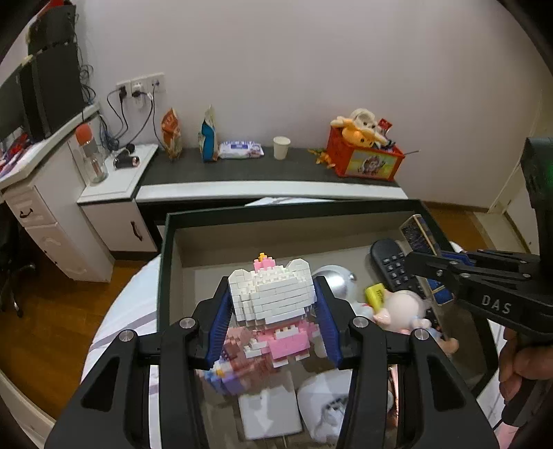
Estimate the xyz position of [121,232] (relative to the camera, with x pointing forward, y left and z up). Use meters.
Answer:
(0.775, 0.662, -0.024)

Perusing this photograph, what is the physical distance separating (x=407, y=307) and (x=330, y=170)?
85.1cm

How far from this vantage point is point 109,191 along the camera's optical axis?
2.091 ft

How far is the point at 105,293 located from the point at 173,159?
0.75m

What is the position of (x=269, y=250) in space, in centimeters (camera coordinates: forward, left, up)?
(20.7, 0.2, -2.2)

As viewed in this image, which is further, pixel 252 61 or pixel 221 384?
pixel 252 61

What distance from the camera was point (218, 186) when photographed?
29.42 inches

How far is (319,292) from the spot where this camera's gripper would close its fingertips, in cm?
3.8

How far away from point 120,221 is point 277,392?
0.88 m

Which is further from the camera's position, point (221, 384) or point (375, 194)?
point (375, 194)

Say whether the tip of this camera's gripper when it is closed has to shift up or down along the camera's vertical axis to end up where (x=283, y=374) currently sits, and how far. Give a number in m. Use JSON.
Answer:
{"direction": "down", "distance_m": 0.065}

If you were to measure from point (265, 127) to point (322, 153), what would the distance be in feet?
0.99

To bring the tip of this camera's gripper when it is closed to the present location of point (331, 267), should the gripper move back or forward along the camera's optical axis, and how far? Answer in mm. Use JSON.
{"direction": "forward", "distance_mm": 29}

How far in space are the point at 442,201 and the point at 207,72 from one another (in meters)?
2.04

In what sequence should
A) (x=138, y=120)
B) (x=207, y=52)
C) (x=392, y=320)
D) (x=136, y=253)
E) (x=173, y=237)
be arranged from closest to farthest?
(x=392, y=320), (x=173, y=237), (x=207, y=52), (x=138, y=120), (x=136, y=253)

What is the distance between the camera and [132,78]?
0.60m

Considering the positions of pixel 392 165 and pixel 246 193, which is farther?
pixel 392 165

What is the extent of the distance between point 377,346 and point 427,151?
4.966 ft

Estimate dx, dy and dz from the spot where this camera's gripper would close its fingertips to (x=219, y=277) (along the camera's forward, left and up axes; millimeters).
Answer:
(57, 47, -11)

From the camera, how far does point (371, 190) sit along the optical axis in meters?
0.85

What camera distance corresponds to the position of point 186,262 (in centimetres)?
18.8

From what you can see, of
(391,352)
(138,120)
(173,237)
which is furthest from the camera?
(138,120)

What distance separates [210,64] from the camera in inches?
25.61

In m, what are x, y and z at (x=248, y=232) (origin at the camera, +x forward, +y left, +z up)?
(0.191, 0.020, -0.005)

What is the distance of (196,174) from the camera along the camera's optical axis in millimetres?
784

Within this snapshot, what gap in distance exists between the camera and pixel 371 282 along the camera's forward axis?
0.20 meters

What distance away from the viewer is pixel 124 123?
740mm
